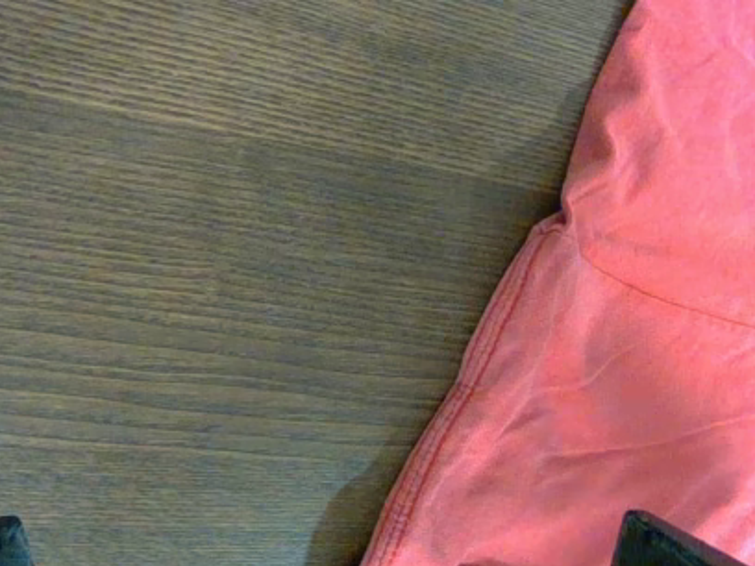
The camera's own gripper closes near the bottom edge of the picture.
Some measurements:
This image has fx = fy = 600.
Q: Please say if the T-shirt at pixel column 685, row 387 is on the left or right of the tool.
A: Right.
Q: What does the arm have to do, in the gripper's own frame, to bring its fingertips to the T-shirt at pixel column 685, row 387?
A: Right: 14.8 cm / down: 5.6 cm / forward: 14.1 cm.
